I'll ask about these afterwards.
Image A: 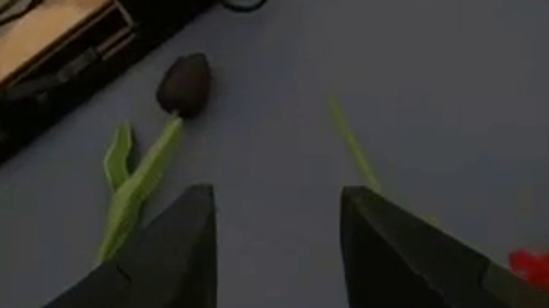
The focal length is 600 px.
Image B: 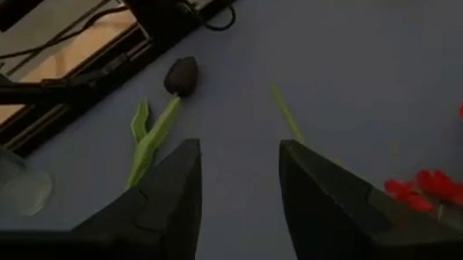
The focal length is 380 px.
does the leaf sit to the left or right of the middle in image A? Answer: Left.
